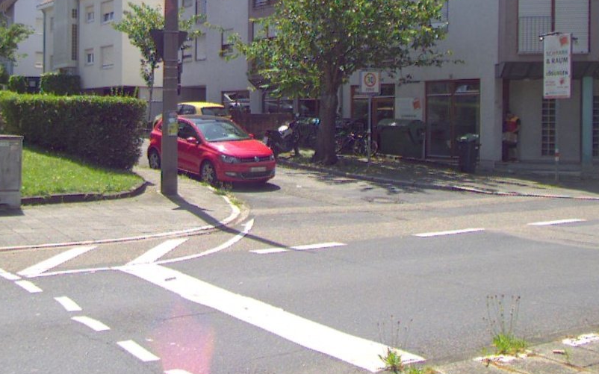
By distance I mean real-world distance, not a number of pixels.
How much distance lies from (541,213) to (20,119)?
13367 mm

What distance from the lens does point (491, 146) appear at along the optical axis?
80.9ft

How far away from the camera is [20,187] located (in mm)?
12079

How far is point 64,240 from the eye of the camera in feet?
30.2

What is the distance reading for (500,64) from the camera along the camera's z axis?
77.7ft

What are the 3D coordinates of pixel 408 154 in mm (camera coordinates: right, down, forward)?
(3261, -981, 23466)

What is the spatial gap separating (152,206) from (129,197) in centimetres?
103

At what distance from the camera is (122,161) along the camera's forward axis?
1596cm

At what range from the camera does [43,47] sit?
5242 centimetres

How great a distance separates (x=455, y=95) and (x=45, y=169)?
18.4 m

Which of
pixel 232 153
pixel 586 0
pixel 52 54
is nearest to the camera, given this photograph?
pixel 232 153

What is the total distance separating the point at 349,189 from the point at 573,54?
1026 cm

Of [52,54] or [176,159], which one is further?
[52,54]

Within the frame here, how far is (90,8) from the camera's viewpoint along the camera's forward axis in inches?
1809

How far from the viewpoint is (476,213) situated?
45.2 ft

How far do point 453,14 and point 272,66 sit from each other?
6.48m

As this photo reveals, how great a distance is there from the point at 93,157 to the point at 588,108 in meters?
16.8

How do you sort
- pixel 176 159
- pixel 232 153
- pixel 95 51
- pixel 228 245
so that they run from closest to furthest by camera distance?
pixel 228 245
pixel 232 153
pixel 176 159
pixel 95 51

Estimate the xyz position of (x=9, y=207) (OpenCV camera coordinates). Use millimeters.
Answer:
(-4586, 345, 11171)

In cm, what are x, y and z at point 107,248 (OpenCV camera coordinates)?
(-235, 73, 885)

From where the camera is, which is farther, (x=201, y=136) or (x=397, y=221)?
(x=201, y=136)

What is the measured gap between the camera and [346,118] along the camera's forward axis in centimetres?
2543
